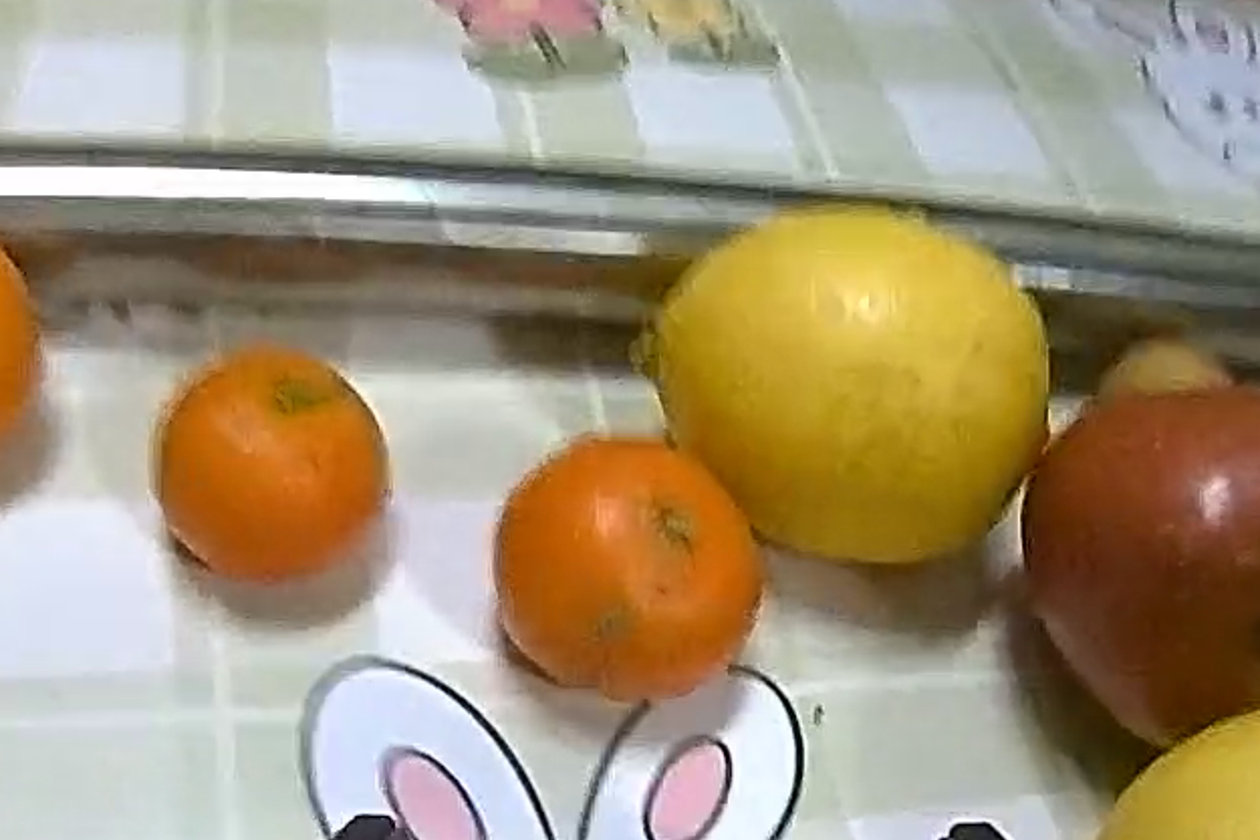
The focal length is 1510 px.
> Which half of the photo should I crop off to keep the lemon seen at (857,367), right or left?
left
> Starting your eye at the lemon seen at (857,367) in the image and moving it to the red apple seen at (1226,548), does your gaze move left or right?
right
